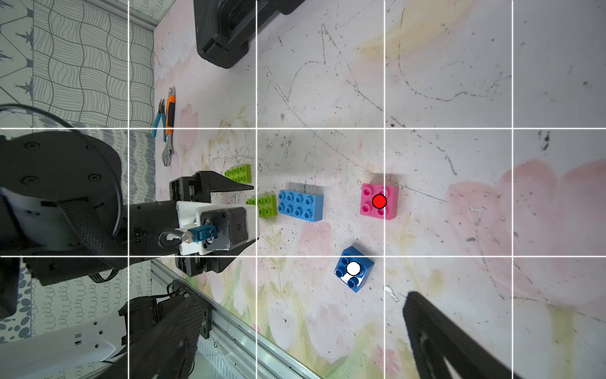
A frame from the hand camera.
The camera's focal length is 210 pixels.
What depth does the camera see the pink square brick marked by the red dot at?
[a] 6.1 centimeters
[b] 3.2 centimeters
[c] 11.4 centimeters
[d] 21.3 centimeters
d

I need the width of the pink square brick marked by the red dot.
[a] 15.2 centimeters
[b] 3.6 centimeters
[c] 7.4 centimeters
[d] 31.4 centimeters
b

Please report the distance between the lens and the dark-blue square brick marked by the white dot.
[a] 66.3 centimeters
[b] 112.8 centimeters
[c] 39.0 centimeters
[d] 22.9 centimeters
d

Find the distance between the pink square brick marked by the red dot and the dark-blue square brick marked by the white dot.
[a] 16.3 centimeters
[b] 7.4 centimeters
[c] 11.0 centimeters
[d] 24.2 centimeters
b

